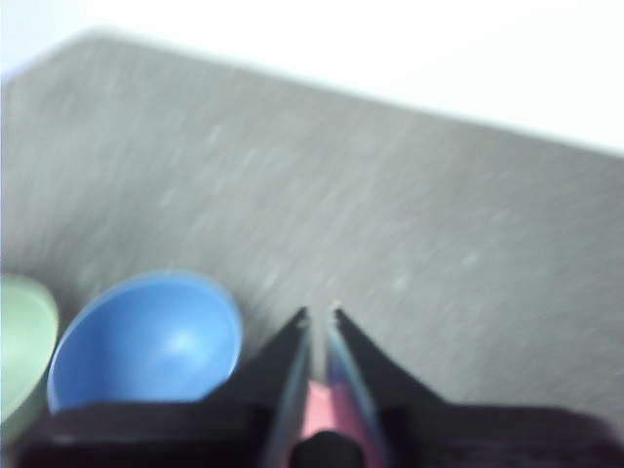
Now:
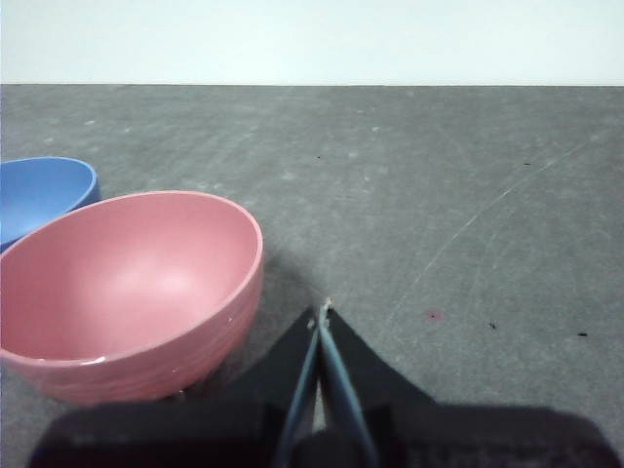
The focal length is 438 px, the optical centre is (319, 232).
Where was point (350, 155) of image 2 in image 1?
[470, 258]
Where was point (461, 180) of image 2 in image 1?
[584, 337]
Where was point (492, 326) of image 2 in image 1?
out of view
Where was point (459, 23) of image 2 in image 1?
out of view
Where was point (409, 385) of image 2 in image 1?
on the gripper
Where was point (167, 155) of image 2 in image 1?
[287, 211]
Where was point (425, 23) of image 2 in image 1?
[591, 78]
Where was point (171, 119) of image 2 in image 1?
[290, 145]
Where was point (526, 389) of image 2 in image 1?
out of view
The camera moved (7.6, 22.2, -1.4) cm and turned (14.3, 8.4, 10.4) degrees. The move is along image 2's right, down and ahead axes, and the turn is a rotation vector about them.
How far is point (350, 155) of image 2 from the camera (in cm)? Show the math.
In image 1: (470, 258)
Lens distortion: small
Without the rotation = (470, 258) rotated by (-14.3, -8.4, -10.4) degrees = (418, 345)
Shift in y = 345 − 155 = 190 px
Pixels from centre = 345 − 232 = 113 px
Depth = (focal length × move down − pixels from centre × move ahead) ÷ shift = (438 × 22.2 − 113 × (-1.4)) ÷ 190 = (9723.6 − (-158.2)) ÷ 190 = 9881.8 ÷ 190 = 52.0 cm
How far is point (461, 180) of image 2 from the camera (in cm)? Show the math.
In image 1: (584, 337)
Lens distortion: small
Without the rotation = (584, 337) rotated by (-14.3, -8.4, -10.4) degrees = (544, 402)
Shift in y = 402 − 180 = 222 px
Pixels from centre = 402 − 232 = 170 px
Depth = (focal length × move down − pixels from centre × move ahead) ÷ shift = (438 × 22.2 − 170 × (-1.4)) ÷ 222 = (9723.6 − (-238)) ÷ 222 = 9961.6 ÷ 222 = 44.9 cm
